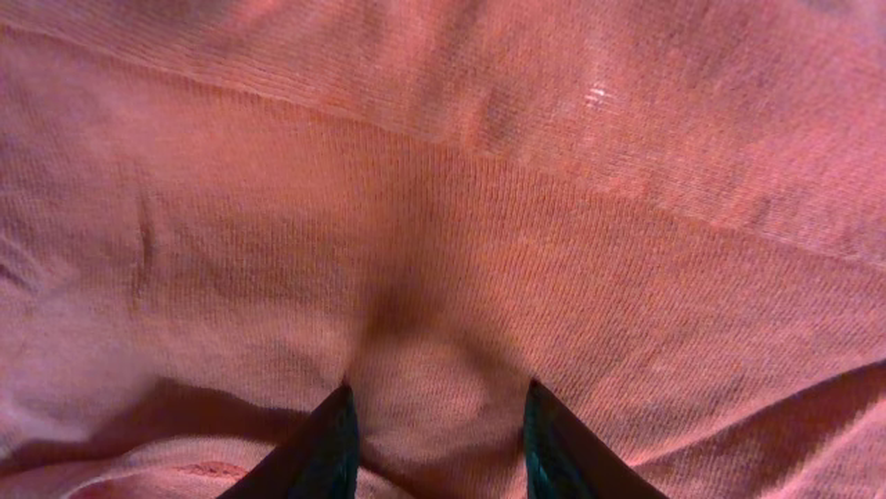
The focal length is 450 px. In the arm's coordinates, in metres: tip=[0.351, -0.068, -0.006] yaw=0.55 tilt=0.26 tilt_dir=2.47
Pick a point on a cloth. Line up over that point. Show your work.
Cloth: pixel (438, 200)
Going straight down, the gripper lands at: (442, 402)
Offset right in the image ≈ -0.001 m
Offset up in the image ≈ 0.044 m
Image right, in the arm's axes = (cos(yaw), sin(yaw)) = (cos(0.55), sin(0.55)) = (0.853, 0.523)
Image up, in the arm's axes = (-sin(yaw), cos(yaw)) = (-0.523, 0.853)
Move = offset right · image right + offset up · image up = -0.001 · (0.853, 0.523) + 0.044 · (-0.523, 0.853) = (-0.024, 0.037) m
Target = tip + move = (0.351, -0.068) + (-0.024, 0.037) = (0.327, -0.031) m
Distance to move = √((-0.024)² + 0.037²) = 0.044 m
Lined up already (within 0.02 m)? 0.044 ≥ 0.02, so no
